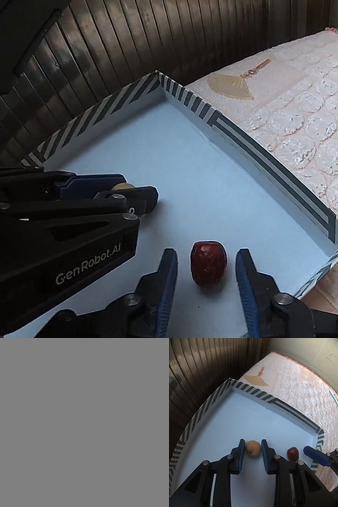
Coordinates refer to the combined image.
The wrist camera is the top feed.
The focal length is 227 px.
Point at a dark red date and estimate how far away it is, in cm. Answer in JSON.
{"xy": [208, 263], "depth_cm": 12.0}
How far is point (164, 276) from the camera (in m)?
0.094
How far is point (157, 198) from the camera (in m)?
0.161
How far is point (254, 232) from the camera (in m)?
0.145
